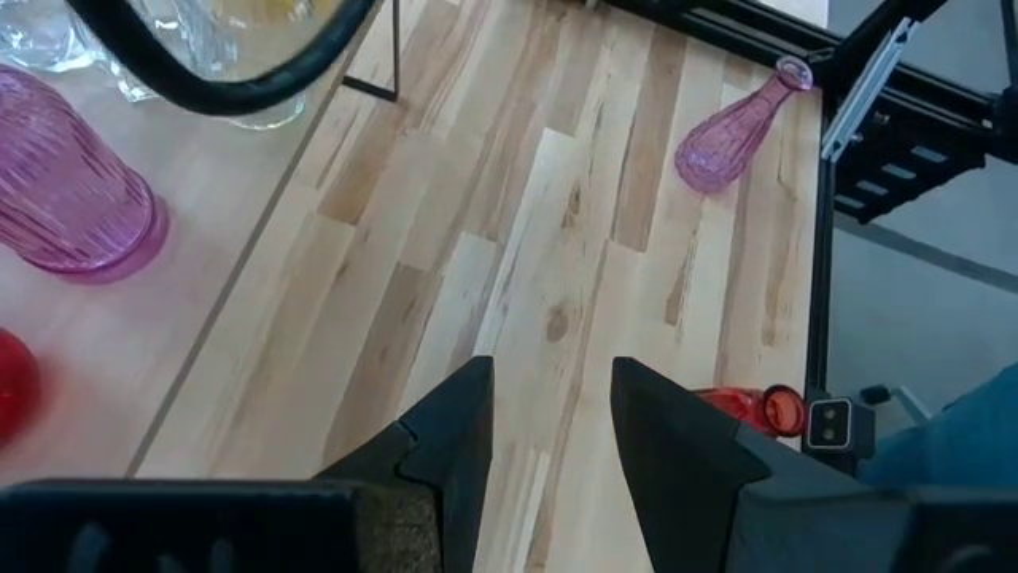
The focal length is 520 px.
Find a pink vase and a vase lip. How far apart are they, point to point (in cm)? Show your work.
Pink vase: pixel (719, 145), depth ≈ 51.2 cm
Vase lip: pixel (792, 74), depth ≈ 41.7 cm
Offset across the image ≈ 3.9 cm
Depth offset = 51.2 - 41.7 = 9.5 cm
Total distance = sqrt(offset across the image^2 + depth offset^2) = sqrt(3.9^2 + 9.5^2) = 10.3 cm
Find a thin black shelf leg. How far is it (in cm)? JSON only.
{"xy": [387, 94], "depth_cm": 50.4}
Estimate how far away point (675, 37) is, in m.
0.61
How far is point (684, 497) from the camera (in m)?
0.07
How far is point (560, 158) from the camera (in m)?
0.52
